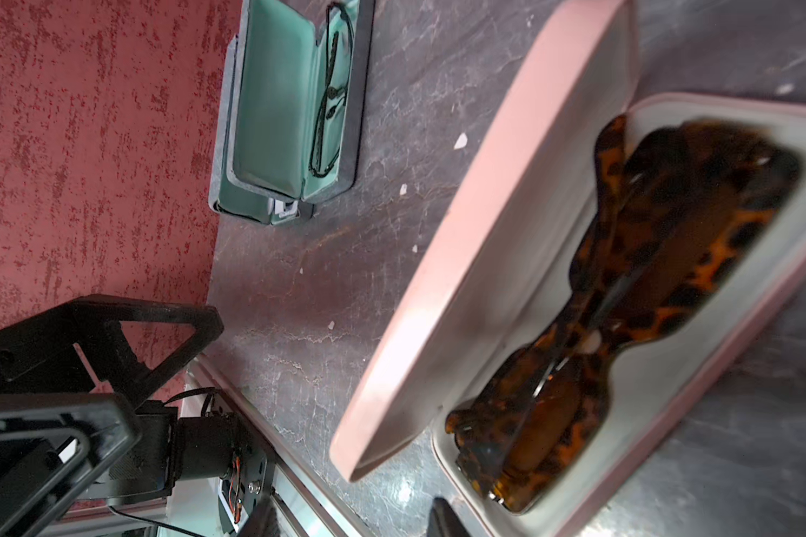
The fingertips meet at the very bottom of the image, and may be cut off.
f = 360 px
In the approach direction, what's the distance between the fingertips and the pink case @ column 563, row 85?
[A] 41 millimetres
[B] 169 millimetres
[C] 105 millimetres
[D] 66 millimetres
A
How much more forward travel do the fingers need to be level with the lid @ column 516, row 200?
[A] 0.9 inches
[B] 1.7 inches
B
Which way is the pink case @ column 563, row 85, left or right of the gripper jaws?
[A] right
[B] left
A
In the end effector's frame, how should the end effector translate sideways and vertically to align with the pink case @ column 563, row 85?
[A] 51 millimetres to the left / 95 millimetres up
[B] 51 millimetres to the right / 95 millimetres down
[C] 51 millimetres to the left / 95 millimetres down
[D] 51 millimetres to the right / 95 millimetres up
D
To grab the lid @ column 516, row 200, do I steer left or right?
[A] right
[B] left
A
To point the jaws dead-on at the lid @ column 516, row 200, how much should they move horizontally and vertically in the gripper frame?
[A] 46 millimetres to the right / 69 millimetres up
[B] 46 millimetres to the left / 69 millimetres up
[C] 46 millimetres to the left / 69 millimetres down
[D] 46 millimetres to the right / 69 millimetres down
A
